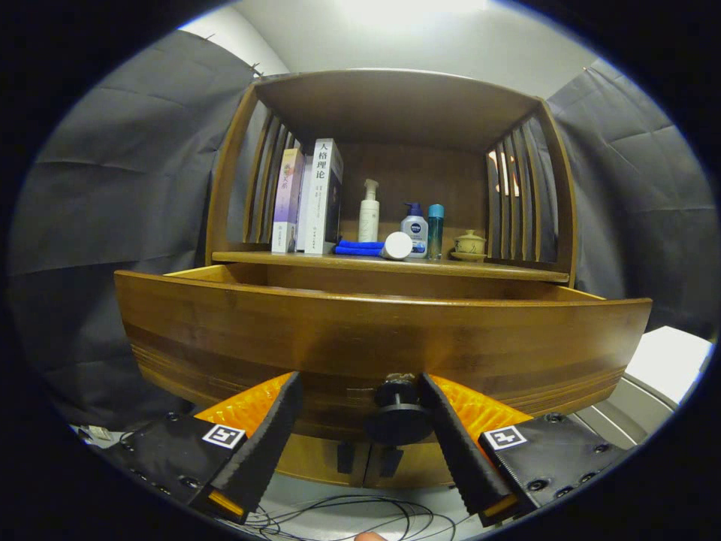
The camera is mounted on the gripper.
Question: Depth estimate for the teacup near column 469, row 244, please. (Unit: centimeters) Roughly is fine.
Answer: approx. 53 centimeters

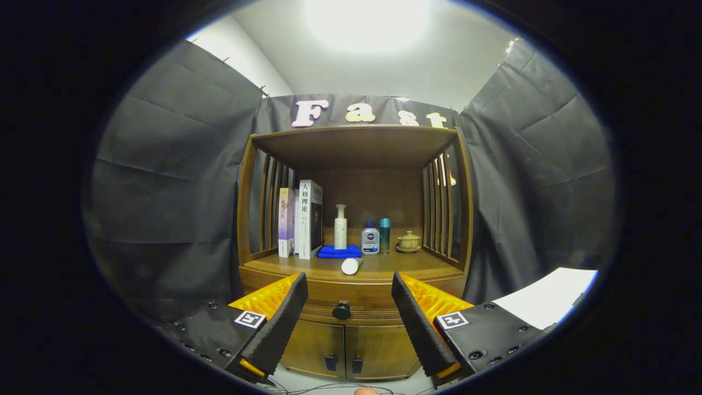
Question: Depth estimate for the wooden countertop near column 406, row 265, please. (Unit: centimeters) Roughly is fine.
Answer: approx. 44 centimeters

